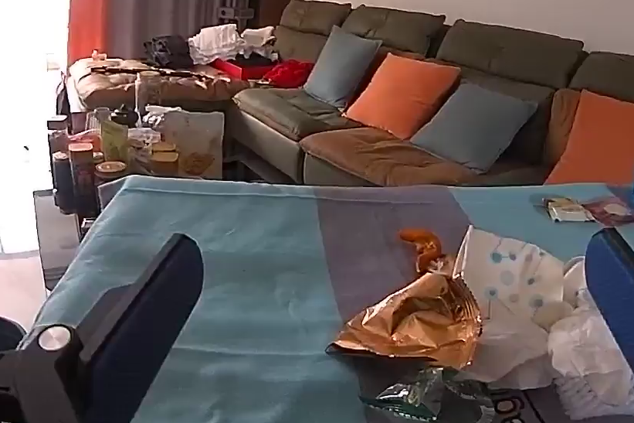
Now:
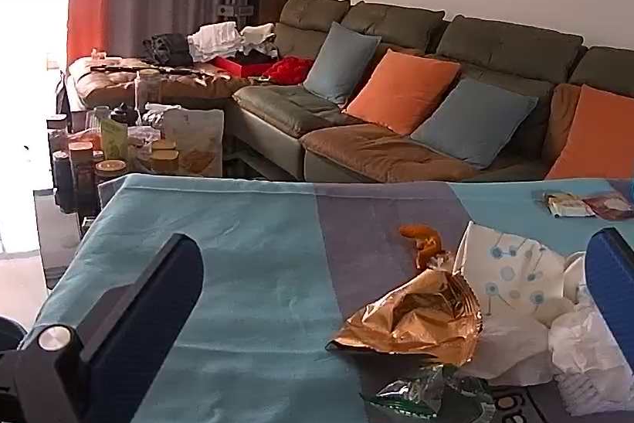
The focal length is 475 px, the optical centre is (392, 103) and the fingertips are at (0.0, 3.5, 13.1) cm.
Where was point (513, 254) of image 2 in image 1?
[513, 259]
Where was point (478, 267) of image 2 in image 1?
[478, 271]
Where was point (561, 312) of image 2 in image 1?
[560, 316]
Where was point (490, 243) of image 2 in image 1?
[490, 247]
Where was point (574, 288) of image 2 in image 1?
[573, 293]
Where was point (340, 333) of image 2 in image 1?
[340, 336]
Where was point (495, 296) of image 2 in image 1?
[495, 300]
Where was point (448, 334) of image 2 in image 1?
[447, 337]
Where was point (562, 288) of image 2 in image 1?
[562, 292]
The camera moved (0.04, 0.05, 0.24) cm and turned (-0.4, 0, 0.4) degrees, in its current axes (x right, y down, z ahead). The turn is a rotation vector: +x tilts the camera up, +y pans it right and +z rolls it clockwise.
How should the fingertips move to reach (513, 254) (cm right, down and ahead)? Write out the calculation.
Match in image 1: (513, 259)
Lens distortion: small
With the camera's turn undone = (513, 259) rotated by (0.4, 0, -0.4) degrees = (514, 254)
Disparity in x = 514 - 513 = 1 px, too small to triangulate
Depth ≈ 29.8 cm
Right of the camera ≈ 8.1 cm
Down from the camera ≈ 10.1 cm
From the fingertips = (right, down, depth) - fingertips = (8.1, 10.1, 29.8) - (0.0, 3.5, 13.1) = (8.1, 6.6, 16.7) cm
Would closing now pinch that exact spot? no
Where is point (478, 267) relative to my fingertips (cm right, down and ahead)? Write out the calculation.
Match in image 1: (478, 271)
Lens distortion: small
With the camera's turn undone = (478, 271) rotated by (0.4, 0, -0.4) degrees = (479, 267)
Disparity in x = 479 - 478 = 1 px, too small to triangulate
Depth ≈ 28.9 cm
Right of the camera ≈ 5.5 cm
Down from the camera ≈ 10.5 cm
From the fingertips = (right, down, depth) - fingertips = (5.5, 10.5, 28.9) - (0.0, 3.5, 13.1) = (5.5, 7.0, 15.8) cm
Would closing now pinch that exact spot? no
